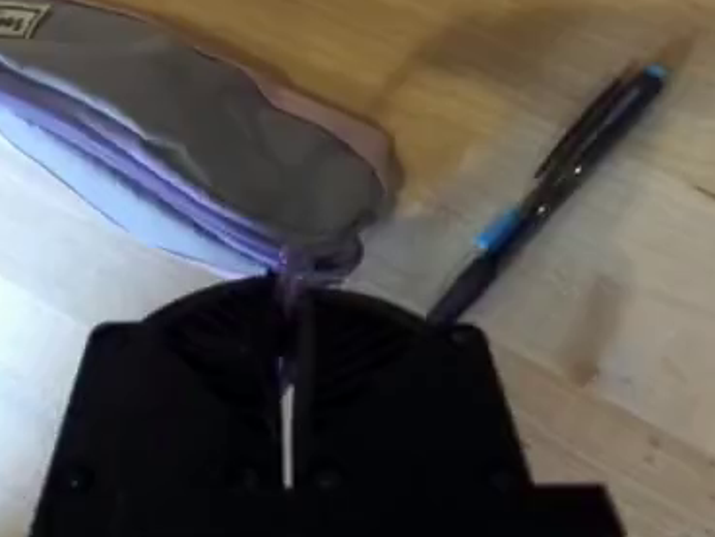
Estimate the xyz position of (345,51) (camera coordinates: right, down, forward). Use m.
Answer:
(-0.005, -0.091, 0.294)

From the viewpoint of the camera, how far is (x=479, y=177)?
0.297 meters

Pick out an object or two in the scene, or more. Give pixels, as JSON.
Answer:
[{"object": "bag", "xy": [154, 136]}]

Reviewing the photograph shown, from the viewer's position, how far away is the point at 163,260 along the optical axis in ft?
1.083

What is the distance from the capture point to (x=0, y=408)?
0.367 meters

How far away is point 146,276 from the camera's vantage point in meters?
0.334

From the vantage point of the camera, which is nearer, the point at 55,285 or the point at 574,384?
the point at 574,384

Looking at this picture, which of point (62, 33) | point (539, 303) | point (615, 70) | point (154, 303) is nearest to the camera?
point (62, 33)

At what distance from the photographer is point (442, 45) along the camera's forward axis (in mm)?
288

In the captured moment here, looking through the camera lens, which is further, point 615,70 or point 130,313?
point 130,313

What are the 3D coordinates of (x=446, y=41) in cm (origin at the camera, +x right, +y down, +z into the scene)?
(3.5, -9.2, 28.7)

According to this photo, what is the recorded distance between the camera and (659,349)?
300 millimetres

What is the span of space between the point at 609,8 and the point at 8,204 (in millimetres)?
285

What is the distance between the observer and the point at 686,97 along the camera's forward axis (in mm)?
278

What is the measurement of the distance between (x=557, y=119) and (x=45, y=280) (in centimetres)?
25.1

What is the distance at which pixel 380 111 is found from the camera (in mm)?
297

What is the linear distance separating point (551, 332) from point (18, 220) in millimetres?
257

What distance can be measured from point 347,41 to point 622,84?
108 millimetres
